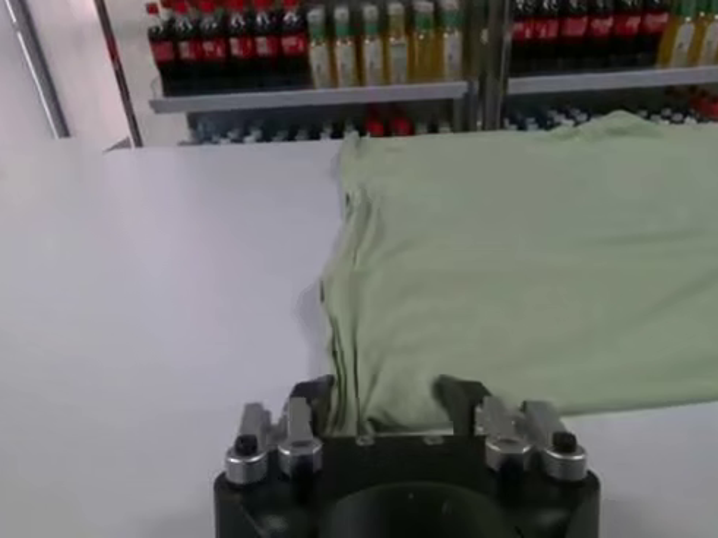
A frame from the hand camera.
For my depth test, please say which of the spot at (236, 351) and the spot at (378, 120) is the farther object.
spot at (378, 120)

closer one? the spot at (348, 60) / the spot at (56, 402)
spot at (56, 402)

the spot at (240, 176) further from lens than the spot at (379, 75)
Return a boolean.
false

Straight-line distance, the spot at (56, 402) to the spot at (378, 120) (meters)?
1.36

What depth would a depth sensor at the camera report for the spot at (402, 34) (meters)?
1.30

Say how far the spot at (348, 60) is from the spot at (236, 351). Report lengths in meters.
1.21

